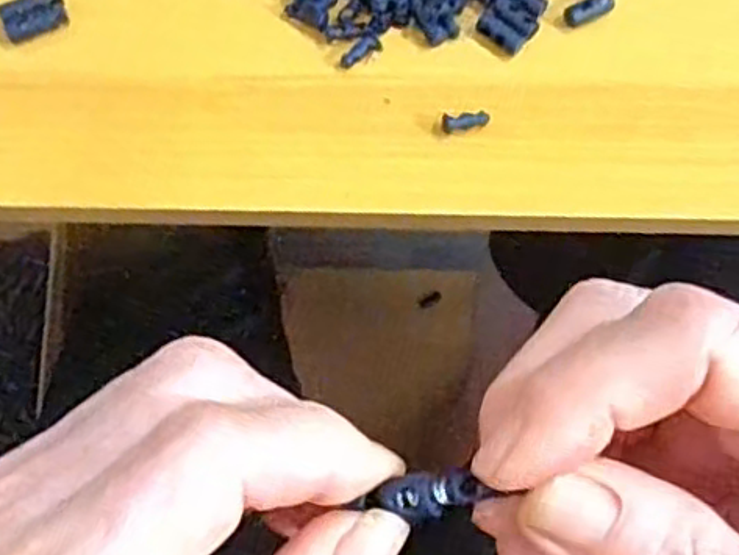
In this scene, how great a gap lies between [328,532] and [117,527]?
0.138 ft

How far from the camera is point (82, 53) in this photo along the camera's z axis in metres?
0.35

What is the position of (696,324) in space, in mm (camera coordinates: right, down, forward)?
(55, 8, 152)

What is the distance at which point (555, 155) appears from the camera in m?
0.33

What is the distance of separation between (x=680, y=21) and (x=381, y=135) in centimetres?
12.3

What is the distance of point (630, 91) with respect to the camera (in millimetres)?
340

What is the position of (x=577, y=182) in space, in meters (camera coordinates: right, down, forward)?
(0.074, -0.034, 0.327)

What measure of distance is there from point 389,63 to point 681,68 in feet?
0.36

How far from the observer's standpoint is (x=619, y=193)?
32.6 centimetres

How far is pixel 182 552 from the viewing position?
0.471ft

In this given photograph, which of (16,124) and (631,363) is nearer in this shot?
(631,363)

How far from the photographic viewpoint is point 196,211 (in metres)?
0.33

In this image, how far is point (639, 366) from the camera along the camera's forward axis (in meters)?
0.15

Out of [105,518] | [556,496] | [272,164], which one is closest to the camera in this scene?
[105,518]

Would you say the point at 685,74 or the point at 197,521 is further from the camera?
the point at 685,74

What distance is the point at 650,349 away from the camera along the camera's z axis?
0.501 feet

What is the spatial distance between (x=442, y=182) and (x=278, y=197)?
0.06 m

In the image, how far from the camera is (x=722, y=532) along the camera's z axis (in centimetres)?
16.1

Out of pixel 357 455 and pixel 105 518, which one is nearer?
pixel 105 518

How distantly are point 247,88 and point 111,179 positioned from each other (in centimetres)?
5.9

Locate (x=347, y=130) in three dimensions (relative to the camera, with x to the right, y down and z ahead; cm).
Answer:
(-0.8, -5.3, 33.5)

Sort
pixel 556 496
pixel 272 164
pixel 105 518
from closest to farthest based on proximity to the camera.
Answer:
pixel 105 518 < pixel 556 496 < pixel 272 164

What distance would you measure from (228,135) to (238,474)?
8.14 inches
